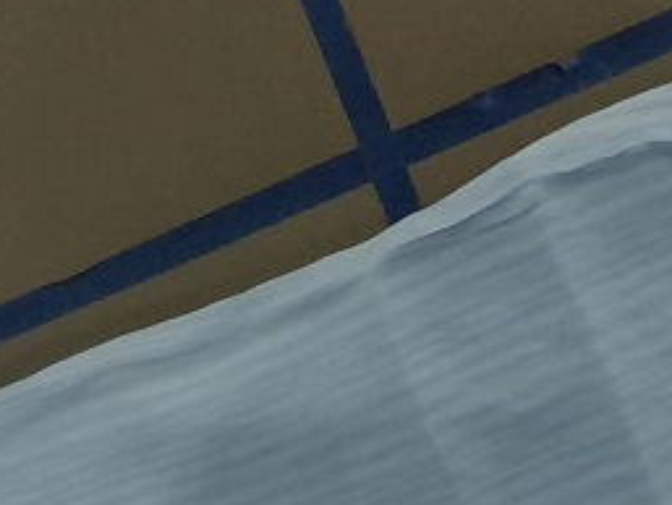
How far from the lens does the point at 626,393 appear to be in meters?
0.295

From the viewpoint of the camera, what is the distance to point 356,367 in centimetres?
31.6

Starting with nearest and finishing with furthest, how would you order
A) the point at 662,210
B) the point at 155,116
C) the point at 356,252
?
the point at 662,210, the point at 356,252, the point at 155,116

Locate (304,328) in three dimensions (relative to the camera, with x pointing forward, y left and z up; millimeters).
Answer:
(321, 8, -19)

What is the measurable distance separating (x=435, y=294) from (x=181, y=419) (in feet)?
0.250

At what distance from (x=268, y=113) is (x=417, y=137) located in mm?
42

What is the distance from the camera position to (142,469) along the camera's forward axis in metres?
0.336

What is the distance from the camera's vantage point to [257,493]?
32.7cm

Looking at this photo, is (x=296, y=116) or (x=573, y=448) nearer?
(x=573, y=448)

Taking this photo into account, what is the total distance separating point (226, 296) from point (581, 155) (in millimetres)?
104

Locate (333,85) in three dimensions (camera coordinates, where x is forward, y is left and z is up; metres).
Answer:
(0.321, 0.001, 0.045)

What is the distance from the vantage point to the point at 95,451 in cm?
33.7

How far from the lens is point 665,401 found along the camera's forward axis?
0.292m

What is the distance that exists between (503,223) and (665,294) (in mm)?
44

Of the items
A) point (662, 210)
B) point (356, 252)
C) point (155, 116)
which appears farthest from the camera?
point (155, 116)

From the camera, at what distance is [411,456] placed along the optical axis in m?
0.313

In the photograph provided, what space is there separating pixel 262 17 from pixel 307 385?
9.9cm

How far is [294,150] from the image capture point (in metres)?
0.325

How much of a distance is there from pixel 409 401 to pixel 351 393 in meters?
0.015

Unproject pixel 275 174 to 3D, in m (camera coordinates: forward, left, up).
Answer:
(0.327, 0.016, 0.021)

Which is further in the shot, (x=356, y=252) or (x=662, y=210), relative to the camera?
(x=356, y=252)

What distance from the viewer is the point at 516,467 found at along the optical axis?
1.000ft

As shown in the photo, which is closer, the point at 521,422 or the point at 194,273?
the point at 521,422
